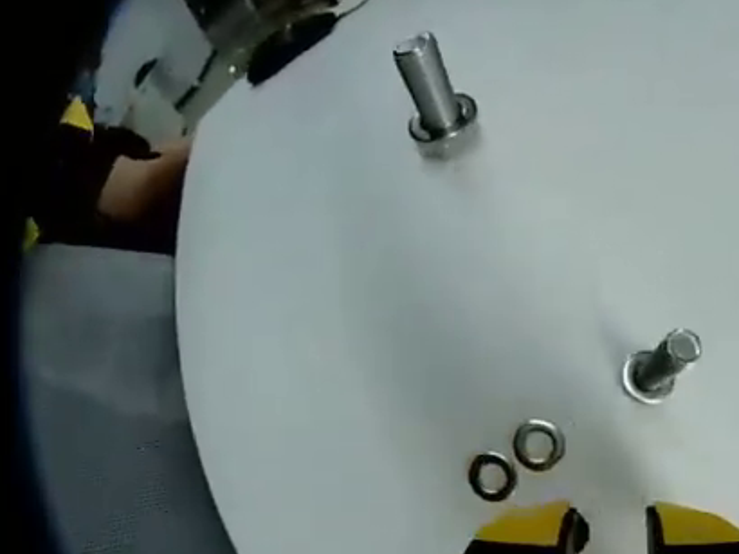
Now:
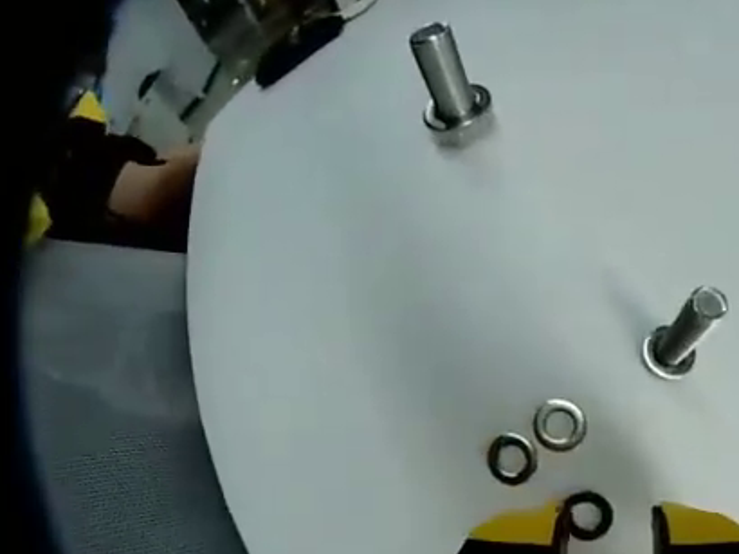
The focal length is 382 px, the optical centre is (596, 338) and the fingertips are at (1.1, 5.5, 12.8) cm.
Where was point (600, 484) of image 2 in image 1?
[579, 500]
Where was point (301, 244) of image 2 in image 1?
[289, 252]
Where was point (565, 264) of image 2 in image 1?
[548, 284]
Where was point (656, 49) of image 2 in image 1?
[650, 56]
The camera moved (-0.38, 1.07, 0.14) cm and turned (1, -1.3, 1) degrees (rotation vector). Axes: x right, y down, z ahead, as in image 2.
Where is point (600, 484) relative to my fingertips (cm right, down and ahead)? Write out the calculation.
Match in image 1: (579, 500)
Lens distortion: too large to triangulate
Estimated depth ≈ 12.9 cm
Right of the camera ≈ 0.2 cm
Down from the camera ≈ 5.2 cm
Offset = (right, down, depth) - fingertips = (0.2, 5.2, 12.9) - (1.1, 5.5, 12.8) = (-0.9, -0.3, 0.1) cm
Between the fingers? yes
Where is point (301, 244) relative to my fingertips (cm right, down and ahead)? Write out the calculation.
Match in image 1: (289, 252)
Lens distortion: too large to triangulate
Estimated depth ≈ 15.7 cm
Right of the camera ≈ -16.0 cm
Down from the camera ≈ -5.1 cm
Offset = (right, down, depth) - fingertips = (-16.0, -5.1, 15.7) - (1.1, 5.5, 12.8) = (-17.1, -10.6, 2.9) cm
Between the fingers? no
